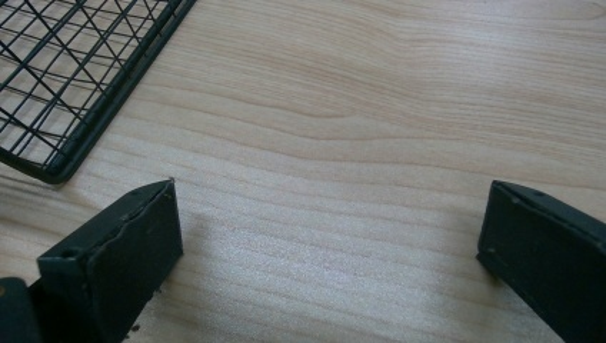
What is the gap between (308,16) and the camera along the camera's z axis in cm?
14.3

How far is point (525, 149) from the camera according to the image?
0.111m

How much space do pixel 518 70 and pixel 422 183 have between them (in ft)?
0.233

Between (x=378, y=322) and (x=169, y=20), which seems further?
(x=169, y=20)

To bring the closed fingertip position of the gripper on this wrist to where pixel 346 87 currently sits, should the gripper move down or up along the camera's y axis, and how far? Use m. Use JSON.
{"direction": "up", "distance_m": 0.040}

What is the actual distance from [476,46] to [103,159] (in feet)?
0.515

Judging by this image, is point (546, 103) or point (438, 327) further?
point (546, 103)

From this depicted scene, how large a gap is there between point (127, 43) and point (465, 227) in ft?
0.489

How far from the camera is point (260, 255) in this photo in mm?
95

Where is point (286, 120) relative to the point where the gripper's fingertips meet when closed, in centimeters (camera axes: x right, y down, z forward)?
(-1.5, -2.5, 0.4)

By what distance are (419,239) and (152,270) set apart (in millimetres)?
75

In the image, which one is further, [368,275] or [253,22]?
[253,22]

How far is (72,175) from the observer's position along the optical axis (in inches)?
4.19

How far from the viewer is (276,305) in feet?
0.289

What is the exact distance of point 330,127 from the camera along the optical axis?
0.378ft

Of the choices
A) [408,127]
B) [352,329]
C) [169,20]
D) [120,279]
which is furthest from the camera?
[169,20]

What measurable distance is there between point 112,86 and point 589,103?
18.6 centimetres

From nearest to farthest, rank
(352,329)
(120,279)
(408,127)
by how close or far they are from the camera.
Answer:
(120,279), (352,329), (408,127)

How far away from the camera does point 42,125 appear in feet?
0.380

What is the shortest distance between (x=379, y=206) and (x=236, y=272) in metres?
0.049

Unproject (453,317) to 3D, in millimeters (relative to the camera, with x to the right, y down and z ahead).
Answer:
(42, 41, 86)

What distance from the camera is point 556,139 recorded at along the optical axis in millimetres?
113

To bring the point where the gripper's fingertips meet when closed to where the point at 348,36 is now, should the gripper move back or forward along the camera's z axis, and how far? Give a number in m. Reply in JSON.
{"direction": "forward", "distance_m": 0.025}

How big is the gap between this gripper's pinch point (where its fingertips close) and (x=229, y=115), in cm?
4.6

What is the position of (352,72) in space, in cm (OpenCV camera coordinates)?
(2.1, -4.1, 12.8)

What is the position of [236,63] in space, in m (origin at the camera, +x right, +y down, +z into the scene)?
(-0.028, -0.045, 0.130)

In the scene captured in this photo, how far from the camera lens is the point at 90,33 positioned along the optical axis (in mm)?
138
